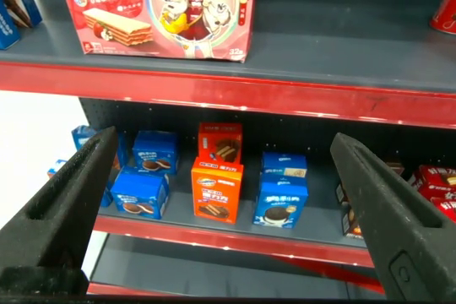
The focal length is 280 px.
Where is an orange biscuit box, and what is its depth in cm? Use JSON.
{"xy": [216, 176], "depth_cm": 56.5}
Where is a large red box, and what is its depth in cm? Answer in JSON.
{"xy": [173, 29], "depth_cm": 34.1}
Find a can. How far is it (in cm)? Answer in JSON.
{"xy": [451, 21], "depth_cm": 42.0}
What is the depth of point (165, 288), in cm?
97.0
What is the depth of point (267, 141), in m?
0.848
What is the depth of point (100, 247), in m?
1.063
